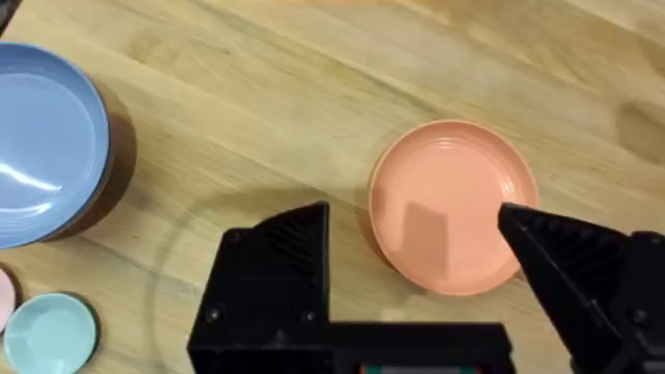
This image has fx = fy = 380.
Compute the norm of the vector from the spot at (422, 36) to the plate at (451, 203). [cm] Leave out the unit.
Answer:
18.8
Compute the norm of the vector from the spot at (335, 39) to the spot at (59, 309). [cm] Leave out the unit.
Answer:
38.2
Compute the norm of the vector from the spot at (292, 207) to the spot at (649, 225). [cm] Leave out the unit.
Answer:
39.3
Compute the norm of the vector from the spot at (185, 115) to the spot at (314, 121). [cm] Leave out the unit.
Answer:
13.4
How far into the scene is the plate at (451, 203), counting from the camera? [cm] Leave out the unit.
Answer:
40.3
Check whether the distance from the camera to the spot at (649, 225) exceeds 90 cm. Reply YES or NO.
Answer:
NO
